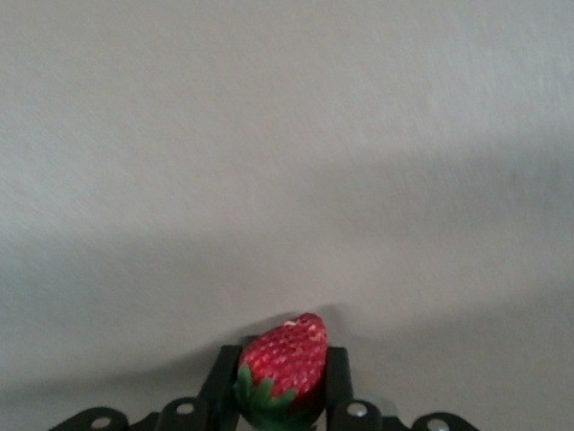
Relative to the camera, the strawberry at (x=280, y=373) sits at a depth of 13.5 centimeters.
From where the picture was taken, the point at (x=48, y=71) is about 15.8 centimeters away.
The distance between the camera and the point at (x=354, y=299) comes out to 16.2 centimeters.
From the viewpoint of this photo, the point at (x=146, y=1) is 15.7 centimeters away.
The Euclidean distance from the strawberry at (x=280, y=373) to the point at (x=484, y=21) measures 13.5 centimeters.
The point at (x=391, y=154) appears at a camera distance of 16.0 centimeters.
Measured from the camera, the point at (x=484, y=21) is 15.7 centimeters away.
